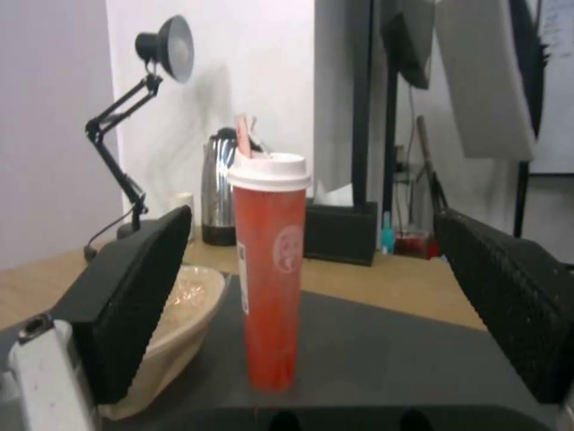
Operator: Pick the farther one: the surface at <464, 395> or the surface at <117, 28>.
Robot: The surface at <117, 28>
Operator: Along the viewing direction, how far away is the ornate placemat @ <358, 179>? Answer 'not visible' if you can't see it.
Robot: not visible
Operator: Find any cup. Give the pixel, then the depth in cm. Answer 'not visible' if you can't see it.
Robot: <269, 269>, 29.5 cm
